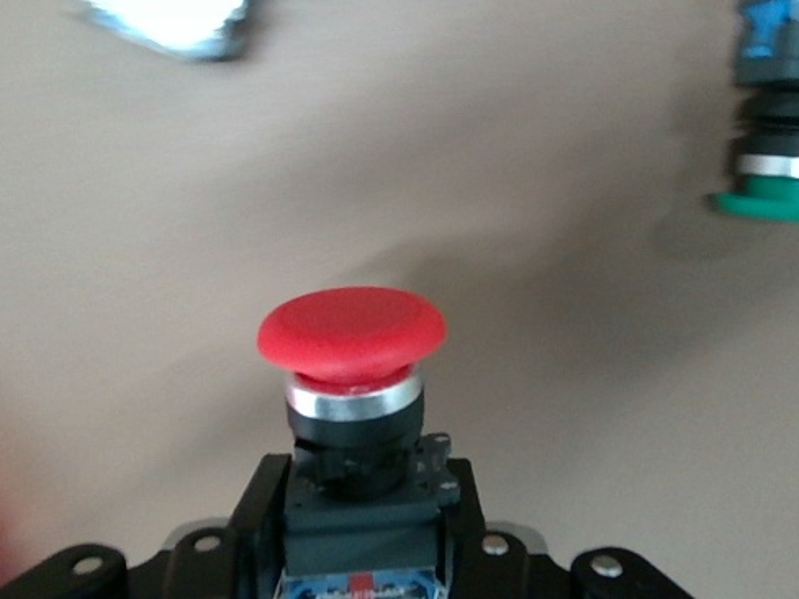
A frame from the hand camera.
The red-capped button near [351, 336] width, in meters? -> 0.040 meters
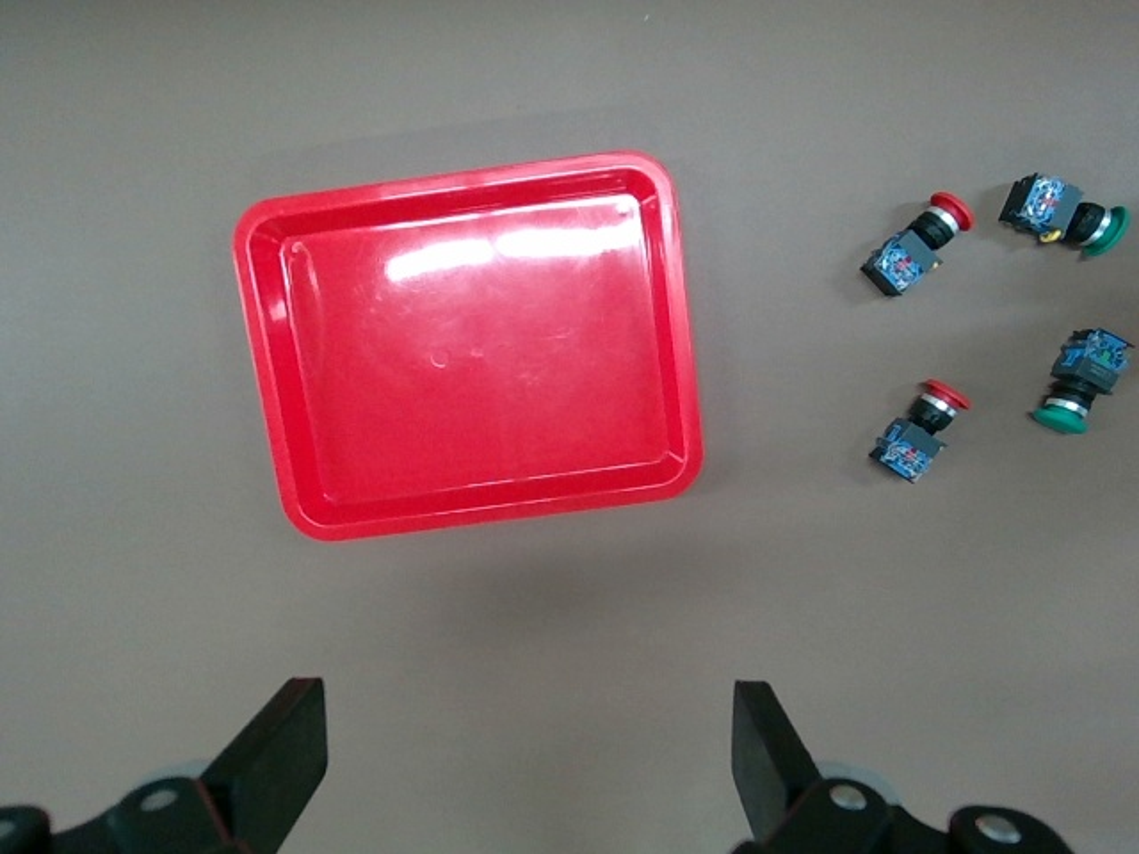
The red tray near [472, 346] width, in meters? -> 0.330 meters
